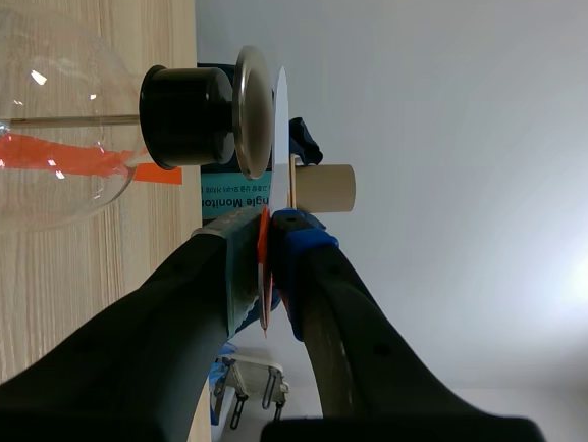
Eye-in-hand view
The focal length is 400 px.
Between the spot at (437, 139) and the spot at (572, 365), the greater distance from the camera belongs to the spot at (572, 365).
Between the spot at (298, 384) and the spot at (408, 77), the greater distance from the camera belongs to the spot at (298, 384).
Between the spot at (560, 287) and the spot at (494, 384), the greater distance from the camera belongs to the spot at (494, 384).
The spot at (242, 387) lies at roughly 2.42 meters from the camera.
